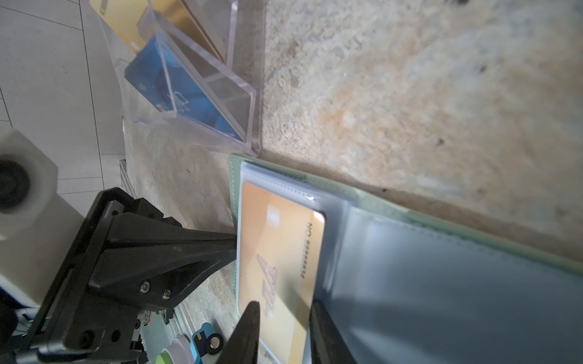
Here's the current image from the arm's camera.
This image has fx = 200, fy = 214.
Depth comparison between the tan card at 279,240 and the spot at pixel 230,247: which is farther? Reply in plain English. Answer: The spot at pixel 230,247 lies farther out.
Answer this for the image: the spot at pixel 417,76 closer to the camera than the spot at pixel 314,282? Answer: yep
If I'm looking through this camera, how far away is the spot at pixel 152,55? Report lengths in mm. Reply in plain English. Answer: I'd estimate 93mm.
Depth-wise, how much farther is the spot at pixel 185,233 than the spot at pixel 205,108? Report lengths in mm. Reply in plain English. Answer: 36mm farther.
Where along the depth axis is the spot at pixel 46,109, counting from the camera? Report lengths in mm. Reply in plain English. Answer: Maybe 410mm.
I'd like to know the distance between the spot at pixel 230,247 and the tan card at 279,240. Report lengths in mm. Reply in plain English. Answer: About 49mm.
